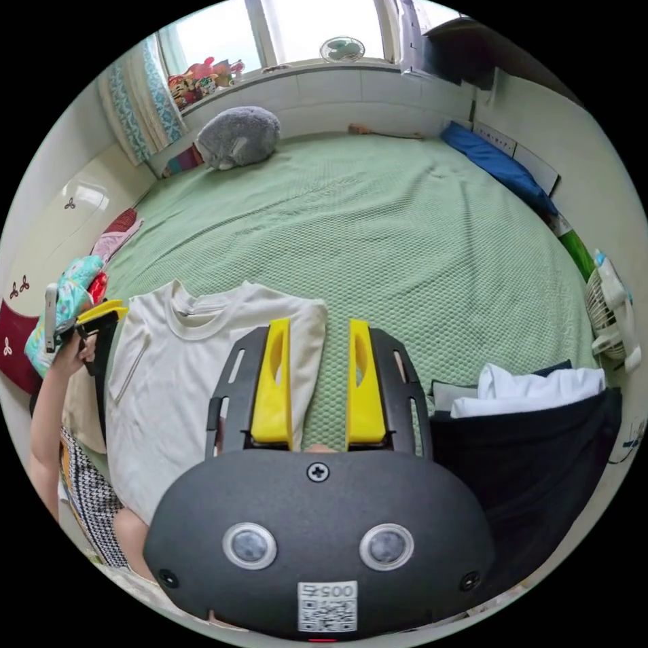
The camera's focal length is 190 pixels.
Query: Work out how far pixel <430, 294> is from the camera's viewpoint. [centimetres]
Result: 20.7 cm.
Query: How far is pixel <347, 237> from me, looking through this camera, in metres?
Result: 0.272 m.
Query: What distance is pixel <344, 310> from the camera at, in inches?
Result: 8.6 in.
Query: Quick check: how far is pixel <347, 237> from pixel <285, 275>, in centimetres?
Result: 11.1 cm.
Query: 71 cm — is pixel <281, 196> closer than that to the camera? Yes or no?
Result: Yes.
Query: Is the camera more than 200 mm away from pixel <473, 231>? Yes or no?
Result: Yes.
